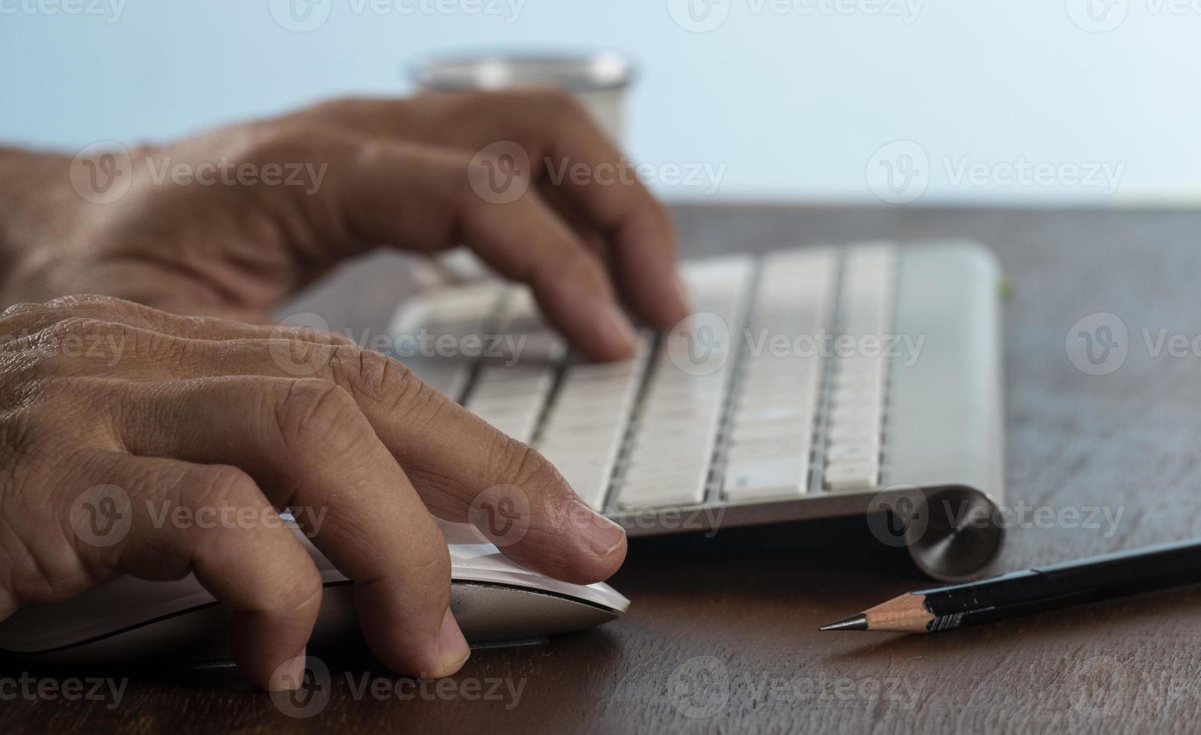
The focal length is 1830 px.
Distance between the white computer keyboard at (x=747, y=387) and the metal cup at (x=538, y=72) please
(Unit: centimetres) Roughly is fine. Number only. 20
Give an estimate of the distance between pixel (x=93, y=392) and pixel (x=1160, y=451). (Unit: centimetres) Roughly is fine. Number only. 24
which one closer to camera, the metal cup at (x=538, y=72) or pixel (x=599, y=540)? pixel (x=599, y=540)
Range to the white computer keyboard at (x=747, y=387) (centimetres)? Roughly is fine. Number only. 43
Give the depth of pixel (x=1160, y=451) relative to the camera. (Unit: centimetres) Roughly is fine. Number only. 42
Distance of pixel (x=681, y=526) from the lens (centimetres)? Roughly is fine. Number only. 36
